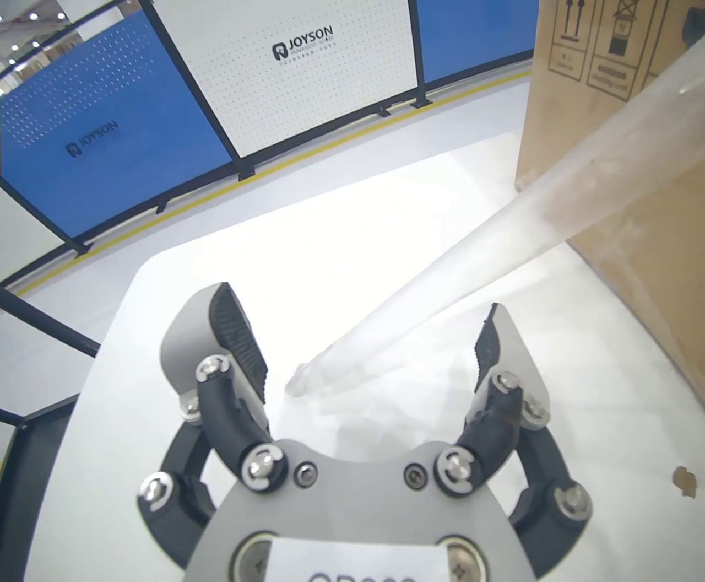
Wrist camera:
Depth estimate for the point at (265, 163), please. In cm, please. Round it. 201 cm
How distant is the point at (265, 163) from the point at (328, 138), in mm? 530 mm
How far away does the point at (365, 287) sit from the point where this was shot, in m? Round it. 0.23 m
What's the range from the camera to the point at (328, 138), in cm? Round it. 202 cm
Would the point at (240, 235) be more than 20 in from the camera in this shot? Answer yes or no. no
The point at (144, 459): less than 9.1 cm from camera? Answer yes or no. no
